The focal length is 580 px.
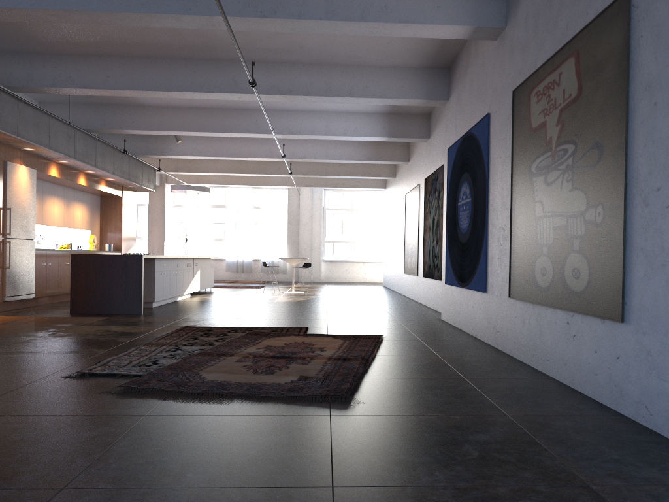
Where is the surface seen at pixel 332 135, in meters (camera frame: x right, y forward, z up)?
(-0.54, 11.88, 2.63)

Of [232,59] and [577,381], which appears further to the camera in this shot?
[232,59]

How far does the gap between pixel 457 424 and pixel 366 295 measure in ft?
39.1

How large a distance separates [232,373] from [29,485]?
2232 mm

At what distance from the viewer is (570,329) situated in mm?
4465

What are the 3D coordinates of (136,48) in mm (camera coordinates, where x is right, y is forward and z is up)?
(-3257, 8444, 3136)

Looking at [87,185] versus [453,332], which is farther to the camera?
[87,185]

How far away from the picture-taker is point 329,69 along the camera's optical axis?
29.5 ft

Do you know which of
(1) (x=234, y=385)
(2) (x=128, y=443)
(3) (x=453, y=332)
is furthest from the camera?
(3) (x=453, y=332)

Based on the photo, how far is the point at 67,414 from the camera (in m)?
3.46

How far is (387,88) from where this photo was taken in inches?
356

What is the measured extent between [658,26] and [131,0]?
16.6ft

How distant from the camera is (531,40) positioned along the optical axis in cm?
544

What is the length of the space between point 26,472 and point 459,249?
642cm

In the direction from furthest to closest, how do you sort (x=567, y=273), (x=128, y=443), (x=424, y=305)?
(x=424, y=305) → (x=567, y=273) → (x=128, y=443)

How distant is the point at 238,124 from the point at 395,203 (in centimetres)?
701

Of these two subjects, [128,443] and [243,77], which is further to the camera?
[243,77]

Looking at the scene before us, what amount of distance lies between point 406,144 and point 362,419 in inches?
480

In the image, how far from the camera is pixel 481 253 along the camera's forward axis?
275 inches

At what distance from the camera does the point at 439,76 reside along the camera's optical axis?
9093 mm

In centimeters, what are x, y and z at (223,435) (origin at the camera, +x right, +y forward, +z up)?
(-73, 311, -92)

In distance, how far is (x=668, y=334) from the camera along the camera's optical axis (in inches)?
126

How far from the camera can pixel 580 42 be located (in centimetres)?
435
